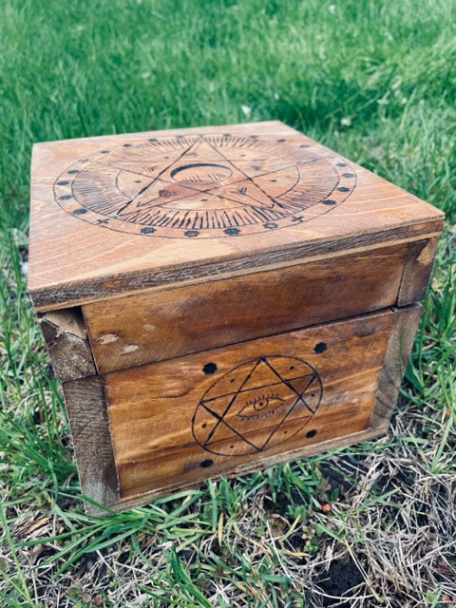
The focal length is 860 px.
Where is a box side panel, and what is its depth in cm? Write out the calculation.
Position in the image: (242, 306)
Opposite edges: (91, 340), (402, 272)
Span in the image = sqrt((402 - 91)**2 + (340 - 272)**2) = 318 px
Physical span ~ 18.7 cm
Distance from the camera = focal length * physical span / span in the image = 860 * 18.7 / 318 = 50.6 cm
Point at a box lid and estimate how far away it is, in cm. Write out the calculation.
Position in the image: (199, 207)
Opposite edges: (31, 221), (442, 213)
Span in the image = sqrt((442 - 31)**2 + (221 - 213)**2) = 411 px
Physical span ~ 25.5 cm
Distance from the camera = focal length * physical span / span in the image = 860 * 25.5 / 411 = 53.4 cm
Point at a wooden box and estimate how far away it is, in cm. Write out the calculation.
Position in the image: (220, 301)
Opposite edges: (41, 321), (428, 273)
Span in the image = sqrt((428 - 41)**2 + (321 - 273)**2) = 390 px
Physical span ~ 24.3 cm
Distance from the camera = focal length * physical span / span in the image = 860 * 24.3 / 390 = 53.6 cm
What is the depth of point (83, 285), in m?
0.463
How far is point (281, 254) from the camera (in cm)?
49.2
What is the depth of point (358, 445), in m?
0.621
